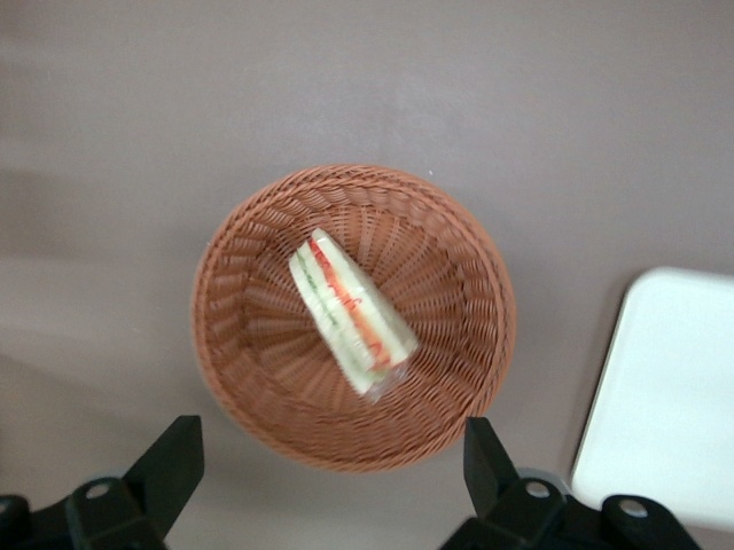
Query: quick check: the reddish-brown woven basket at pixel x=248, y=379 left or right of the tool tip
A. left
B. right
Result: A. left
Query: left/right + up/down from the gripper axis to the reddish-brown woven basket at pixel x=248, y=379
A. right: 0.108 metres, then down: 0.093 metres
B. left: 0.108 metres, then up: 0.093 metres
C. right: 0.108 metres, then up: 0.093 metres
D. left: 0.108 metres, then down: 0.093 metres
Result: D. left: 0.108 metres, then down: 0.093 metres
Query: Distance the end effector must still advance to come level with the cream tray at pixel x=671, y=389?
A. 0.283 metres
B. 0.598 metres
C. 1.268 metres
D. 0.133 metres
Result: A. 0.283 metres
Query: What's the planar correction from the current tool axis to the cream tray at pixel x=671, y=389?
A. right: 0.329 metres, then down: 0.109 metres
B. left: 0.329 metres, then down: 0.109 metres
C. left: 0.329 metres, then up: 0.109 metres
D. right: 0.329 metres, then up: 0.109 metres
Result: A. right: 0.329 metres, then down: 0.109 metres
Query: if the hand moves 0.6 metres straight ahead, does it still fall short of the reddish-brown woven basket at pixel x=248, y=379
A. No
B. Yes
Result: A. No
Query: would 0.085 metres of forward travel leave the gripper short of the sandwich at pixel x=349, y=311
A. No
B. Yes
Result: B. Yes
